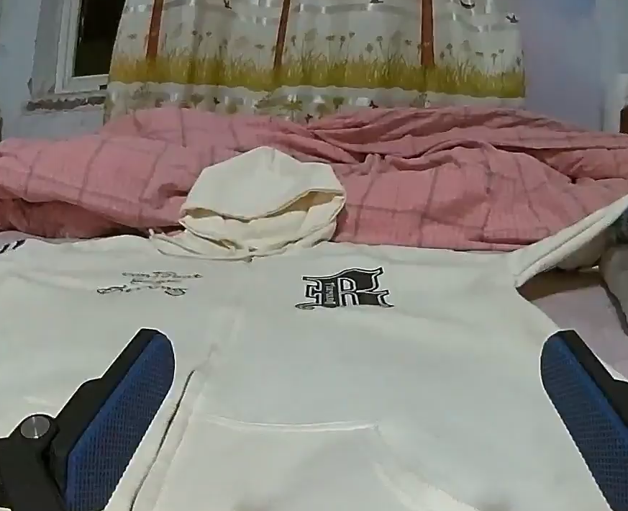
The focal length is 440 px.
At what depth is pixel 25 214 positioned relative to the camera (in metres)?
0.729

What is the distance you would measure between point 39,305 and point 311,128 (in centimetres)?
75.7

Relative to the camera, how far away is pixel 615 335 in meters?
0.366

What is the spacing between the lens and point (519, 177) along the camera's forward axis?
0.757 metres

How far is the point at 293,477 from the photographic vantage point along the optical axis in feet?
0.696

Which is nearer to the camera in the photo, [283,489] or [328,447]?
[283,489]

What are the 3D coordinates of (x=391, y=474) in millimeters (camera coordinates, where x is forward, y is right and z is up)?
(210, 38, -116)

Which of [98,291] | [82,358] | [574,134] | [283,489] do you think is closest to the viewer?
[283,489]

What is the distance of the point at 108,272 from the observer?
0.560m

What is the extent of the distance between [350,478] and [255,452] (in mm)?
57

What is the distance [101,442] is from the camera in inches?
2.97

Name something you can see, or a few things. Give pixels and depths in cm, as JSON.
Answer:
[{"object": "white hoodie", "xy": [360, 368], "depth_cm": 34.5}]

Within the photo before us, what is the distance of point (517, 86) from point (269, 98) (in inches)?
31.74

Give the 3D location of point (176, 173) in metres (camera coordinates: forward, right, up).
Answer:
(0.772, -0.253, 0.143)

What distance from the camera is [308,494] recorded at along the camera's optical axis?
19.8 cm

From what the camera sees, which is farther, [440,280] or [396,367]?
[440,280]

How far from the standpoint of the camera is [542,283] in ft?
1.758

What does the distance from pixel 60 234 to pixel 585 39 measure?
178.1cm
